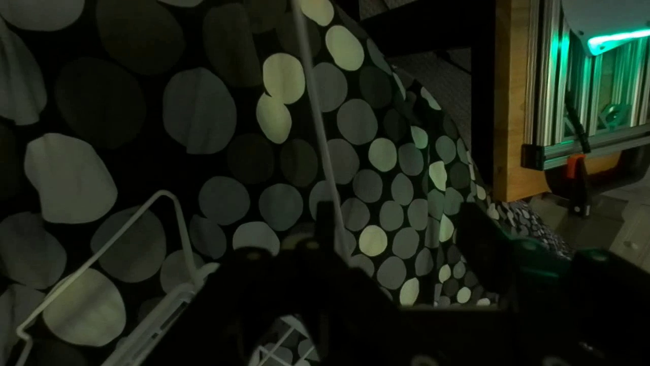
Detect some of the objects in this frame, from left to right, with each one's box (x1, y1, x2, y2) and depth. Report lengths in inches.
black polka dot fabric: [0, 0, 571, 365], 13.6 in
white wire rack: [16, 190, 309, 366], 9.5 in
wooden board: [493, 0, 620, 202], 23.6 in
orange and black clamp: [565, 154, 592, 218], 23.1 in

